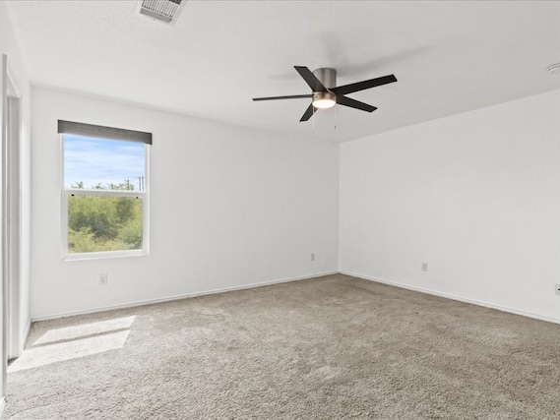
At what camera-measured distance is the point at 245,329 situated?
3.35 meters

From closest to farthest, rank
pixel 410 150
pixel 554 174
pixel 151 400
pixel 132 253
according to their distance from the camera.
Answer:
pixel 151 400 → pixel 554 174 → pixel 132 253 → pixel 410 150

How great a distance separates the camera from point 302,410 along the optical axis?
201 centimetres

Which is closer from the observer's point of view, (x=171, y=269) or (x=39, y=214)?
(x=39, y=214)

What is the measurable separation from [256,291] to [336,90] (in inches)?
120

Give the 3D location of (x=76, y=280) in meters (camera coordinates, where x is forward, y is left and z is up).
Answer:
(3.83, 2.26, -0.79)

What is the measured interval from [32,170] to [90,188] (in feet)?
1.81

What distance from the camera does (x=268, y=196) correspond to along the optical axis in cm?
535

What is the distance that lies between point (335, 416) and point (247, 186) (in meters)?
3.61

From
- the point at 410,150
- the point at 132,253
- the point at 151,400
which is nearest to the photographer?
the point at 151,400

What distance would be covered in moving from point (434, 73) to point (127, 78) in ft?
9.55

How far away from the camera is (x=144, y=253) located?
14.0ft

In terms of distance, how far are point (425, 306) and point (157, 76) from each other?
12.7 feet

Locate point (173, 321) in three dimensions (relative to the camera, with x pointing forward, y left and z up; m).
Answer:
(3.58, 1.11, -1.16)

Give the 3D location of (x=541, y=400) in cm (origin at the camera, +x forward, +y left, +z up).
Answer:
(209, -163, -119)

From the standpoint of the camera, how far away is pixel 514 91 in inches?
141

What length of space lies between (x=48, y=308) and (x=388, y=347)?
11.4 ft

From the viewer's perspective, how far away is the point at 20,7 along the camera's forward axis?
88.1 inches

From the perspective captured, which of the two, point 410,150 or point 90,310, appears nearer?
point 90,310

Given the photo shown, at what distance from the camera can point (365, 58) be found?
285cm

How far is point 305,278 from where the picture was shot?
568 centimetres

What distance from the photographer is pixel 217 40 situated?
2.60 m

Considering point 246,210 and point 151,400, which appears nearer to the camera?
point 151,400
